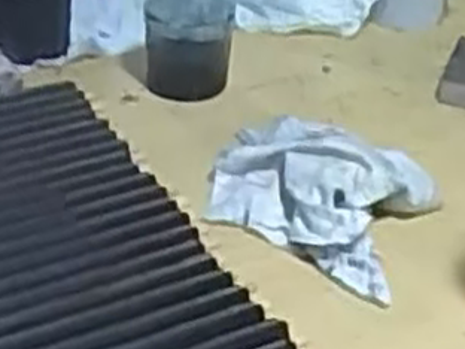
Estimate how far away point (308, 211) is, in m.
0.822
